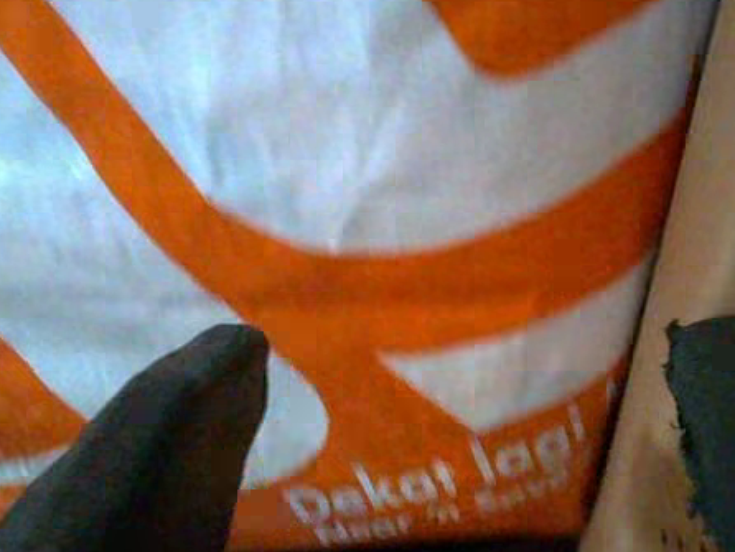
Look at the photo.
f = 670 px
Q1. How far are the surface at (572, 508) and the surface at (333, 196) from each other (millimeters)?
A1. around 150 millimeters

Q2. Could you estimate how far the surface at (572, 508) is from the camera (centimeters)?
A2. around 23.0 centimeters

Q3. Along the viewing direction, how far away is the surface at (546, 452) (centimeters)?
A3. around 21.0 centimeters

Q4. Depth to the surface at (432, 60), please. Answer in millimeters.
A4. around 135 millimeters

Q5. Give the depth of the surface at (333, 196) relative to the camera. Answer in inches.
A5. around 6.1 inches

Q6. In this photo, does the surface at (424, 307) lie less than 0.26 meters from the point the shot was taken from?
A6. yes

